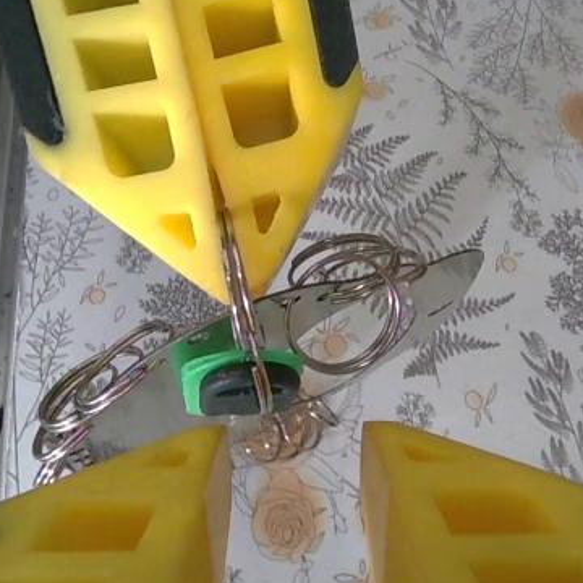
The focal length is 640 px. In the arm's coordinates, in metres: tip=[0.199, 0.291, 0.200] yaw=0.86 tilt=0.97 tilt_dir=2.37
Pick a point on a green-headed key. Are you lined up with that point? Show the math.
Green-headed key: pixel (234, 386)
Where the gripper would land if lowered vertically: (254, 536)
Offset right in the picture ≈ -0.009 m
Offset up in the picture ≈ 0.013 m
Picture right, in the arm's axes = (cos(yaw), sin(yaw)) = (cos(0.86), sin(0.86)) = (0.652, 0.758)
Picture up, in the arm's axes = (-sin(yaw), cos(yaw)) = (-0.758, 0.652)
Move = offset right × picture right + offset up × picture up = -0.009 × (0.652, 0.758) + 0.013 × (-0.758, 0.652) = (-0.016, 0.002) m
Goal = tip + move = (0.199, 0.291) + (-0.016, 0.002) = (0.183, 0.293) m
Distance to move = √((-0.016)² + 0.002²) = 0.016 m
Lined up (within 0.02 m)? 0.016 < 0.02, so yes
